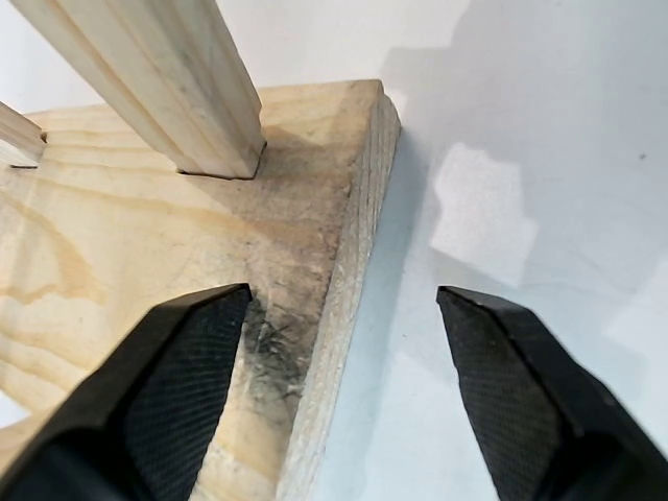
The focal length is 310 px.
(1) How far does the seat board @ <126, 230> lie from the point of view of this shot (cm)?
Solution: 12.7 cm
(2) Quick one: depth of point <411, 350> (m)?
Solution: 0.112 m
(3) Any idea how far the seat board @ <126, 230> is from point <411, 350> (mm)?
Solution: 121 mm
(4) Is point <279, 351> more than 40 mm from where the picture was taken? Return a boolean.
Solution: true
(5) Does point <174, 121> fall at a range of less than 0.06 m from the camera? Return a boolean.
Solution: false
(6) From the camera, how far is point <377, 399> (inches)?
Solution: 4.4 in
